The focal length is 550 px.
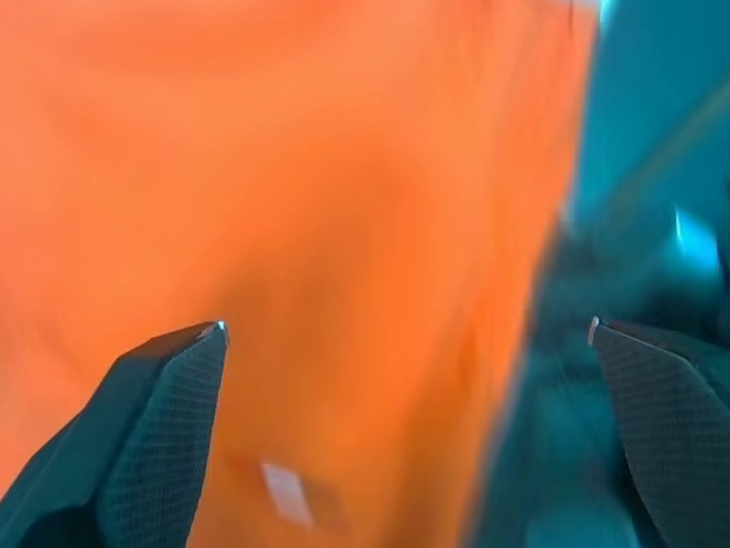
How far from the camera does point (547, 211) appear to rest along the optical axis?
0.21 m

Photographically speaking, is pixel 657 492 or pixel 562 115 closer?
pixel 657 492

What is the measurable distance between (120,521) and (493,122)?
200 mm

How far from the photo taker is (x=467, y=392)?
17.2 cm

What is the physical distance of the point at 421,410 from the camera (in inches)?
6.51

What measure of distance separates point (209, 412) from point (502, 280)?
12.8cm

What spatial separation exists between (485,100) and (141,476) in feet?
0.66

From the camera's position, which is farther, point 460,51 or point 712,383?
point 460,51

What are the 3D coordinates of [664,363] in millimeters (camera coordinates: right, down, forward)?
(45, 13, 80)

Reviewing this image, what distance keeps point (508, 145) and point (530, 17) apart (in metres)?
0.08

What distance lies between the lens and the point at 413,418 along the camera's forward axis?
0.16 metres

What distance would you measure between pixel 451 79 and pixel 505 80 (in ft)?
0.08

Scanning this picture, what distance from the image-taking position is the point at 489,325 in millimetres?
185

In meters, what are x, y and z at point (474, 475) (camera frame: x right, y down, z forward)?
(0.032, 0.060, 0.160)

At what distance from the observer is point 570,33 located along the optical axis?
10.10 inches

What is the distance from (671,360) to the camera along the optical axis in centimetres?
7.8

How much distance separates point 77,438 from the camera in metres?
0.06

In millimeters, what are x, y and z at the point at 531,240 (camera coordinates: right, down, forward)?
(63, -12, 206)

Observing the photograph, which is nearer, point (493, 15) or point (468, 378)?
point (468, 378)

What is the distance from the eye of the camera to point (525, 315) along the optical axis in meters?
0.19

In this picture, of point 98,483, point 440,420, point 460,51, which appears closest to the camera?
point 98,483

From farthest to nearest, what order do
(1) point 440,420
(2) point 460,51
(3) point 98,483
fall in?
(2) point 460,51
(1) point 440,420
(3) point 98,483
